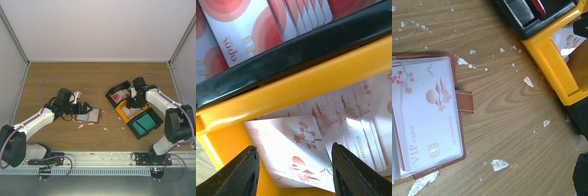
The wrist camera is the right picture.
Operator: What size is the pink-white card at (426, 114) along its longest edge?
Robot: 9.5 cm
